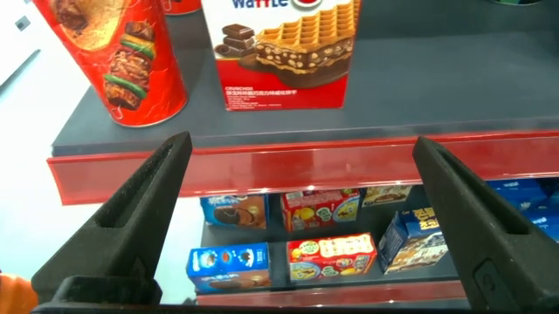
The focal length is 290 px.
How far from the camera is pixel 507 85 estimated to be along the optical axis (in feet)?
0.792

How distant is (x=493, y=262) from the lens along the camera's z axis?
0.079 metres

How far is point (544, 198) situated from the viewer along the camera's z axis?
1.528ft

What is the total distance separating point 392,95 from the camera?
227mm

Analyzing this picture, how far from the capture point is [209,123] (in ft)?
0.689

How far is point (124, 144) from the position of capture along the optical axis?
20.1 centimetres

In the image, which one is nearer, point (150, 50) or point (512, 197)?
point (150, 50)

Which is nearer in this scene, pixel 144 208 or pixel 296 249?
pixel 144 208

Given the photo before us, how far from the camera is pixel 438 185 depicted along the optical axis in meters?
0.109

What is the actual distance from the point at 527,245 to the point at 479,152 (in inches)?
6.09

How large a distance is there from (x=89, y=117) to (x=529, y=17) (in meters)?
0.459

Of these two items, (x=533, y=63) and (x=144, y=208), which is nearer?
(x=144, y=208)

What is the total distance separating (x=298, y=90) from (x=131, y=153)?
0.127m

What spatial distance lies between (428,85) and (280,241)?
1.352 ft

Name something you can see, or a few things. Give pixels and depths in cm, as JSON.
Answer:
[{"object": "red chip can", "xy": [122, 57], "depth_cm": 17.5}, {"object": "wafer box", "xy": [279, 52], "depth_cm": 18.2}]

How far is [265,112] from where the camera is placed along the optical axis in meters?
0.216

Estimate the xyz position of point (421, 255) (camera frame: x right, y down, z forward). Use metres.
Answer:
(0.233, 0.160, 0.481)

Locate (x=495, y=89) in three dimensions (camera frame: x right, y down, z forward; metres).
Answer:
(0.176, -0.059, 0.237)
